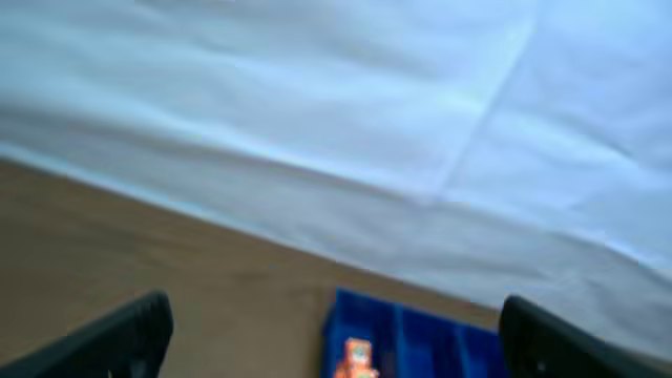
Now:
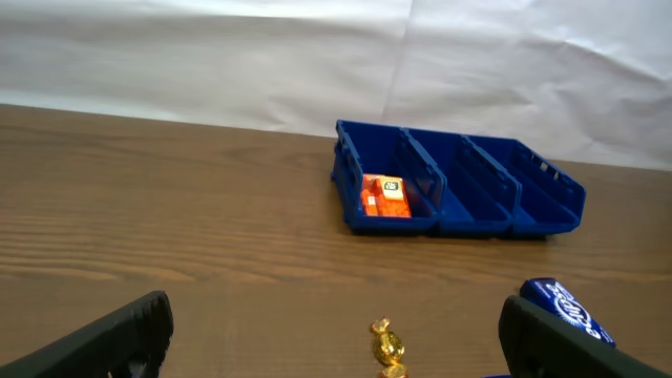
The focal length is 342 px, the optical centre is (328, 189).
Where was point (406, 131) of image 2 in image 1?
[399, 312]
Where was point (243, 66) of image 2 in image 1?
[269, 195]
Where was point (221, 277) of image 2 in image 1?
out of view
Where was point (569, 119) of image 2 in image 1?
[591, 302]
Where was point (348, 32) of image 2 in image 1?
[374, 192]
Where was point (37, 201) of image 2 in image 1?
[59, 328]
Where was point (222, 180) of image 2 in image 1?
[219, 318]
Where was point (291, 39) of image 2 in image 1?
[318, 186]
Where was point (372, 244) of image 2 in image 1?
out of view
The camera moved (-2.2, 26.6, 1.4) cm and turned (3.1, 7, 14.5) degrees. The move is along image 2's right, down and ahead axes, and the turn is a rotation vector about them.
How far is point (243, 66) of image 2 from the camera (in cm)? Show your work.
Same point in image 1: (269, 195)
Lens distortion: small
With the camera's turn undone = (269, 195) rotated by (-3.1, -7, -14.5) degrees = (231, 234)
Shift in y = 234 - 66 = 168 px
Pixels from centre = 234 - 189 = 45 px
Depth = (focal length × move down - pixels from centre × move ahead) / shift = (342 × 26.6 - 45 × 1.4) / 168 = (9097.2 - 63) / 168 = 9034.2 / 168 = 53.8 cm
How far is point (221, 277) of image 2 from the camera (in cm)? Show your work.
Same point in image 1: out of view, so can't triangulate
Depth ≈ 30.9 cm
